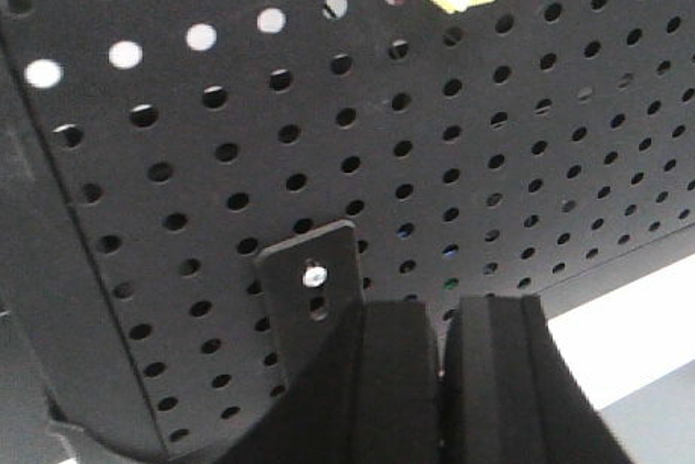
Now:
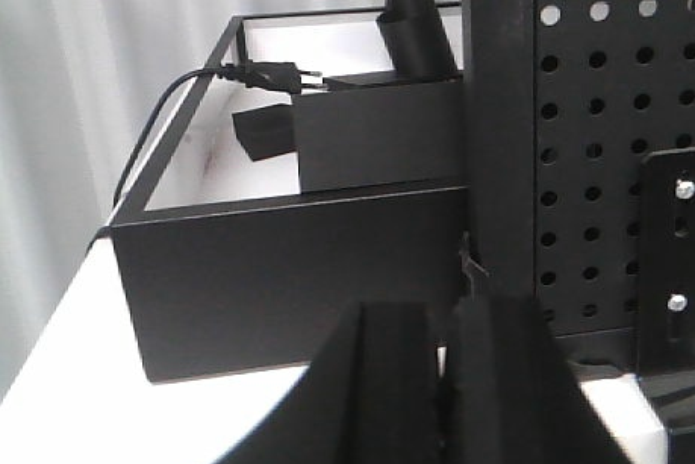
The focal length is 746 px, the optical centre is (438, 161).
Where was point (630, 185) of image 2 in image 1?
[247, 286]
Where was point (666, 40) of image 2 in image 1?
[252, 130]
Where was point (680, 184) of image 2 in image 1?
[307, 272]
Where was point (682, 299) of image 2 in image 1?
hidden
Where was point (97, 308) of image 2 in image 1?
out of view
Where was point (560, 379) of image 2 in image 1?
on the gripper
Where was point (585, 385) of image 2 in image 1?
out of view
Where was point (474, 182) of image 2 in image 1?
[25, 345]
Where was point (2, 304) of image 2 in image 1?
out of view
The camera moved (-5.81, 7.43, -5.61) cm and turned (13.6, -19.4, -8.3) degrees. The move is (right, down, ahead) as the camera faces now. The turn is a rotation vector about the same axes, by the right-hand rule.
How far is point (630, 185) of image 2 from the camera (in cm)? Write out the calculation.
Match in image 1: (247, 286)
Lens distortion: small
With the camera's turn undone = (247, 286) rotated by (-13.6, 19.4, 8.3) degrees = (470, 461)
Disparity in y = 461 - 185 = 276 px
Pixels from centre = 461 - 161 = 300 px
Depth = (focal length * move down - pixels from centre * move ahead) / disparity = (746 * 7.43 - 300 * (-5.61)) / 276 = (5542.78 - (-1683)) / 276 = 7225.78 / 276 = 26.2 cm
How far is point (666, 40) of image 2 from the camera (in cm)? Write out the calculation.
Match in image 1: (252, 130)
Lens distortion: small
With the camera's turn undone = (252, 130) rotated by (-13.6, 19.4, 8.3) degrees = (501, 300)
Disparity in y = 300 - 40 = 260 px
Pixels from centre = 300 - 161 = 139 px
Depth = (focal length * move down - pixels from centre * move ahead) / disparity = (746 * 7.43 - 139 * (-5.61)) / 260 = (5542.78 - (-779.79)) / 260 = 6322.57 / 260 = 24.3 cm
